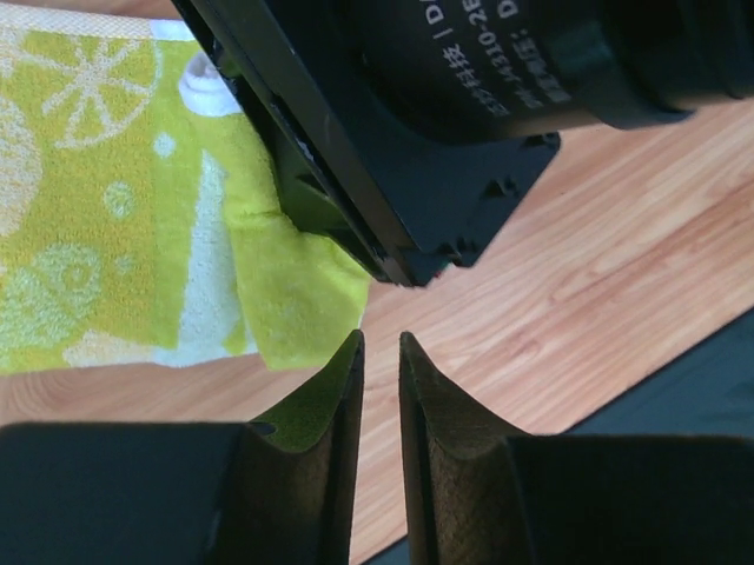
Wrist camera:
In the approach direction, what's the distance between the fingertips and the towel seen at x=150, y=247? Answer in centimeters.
4 cm

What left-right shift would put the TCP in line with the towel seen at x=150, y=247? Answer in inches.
left by 3 in

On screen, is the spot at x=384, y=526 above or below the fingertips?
below

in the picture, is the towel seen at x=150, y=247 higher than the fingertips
yes

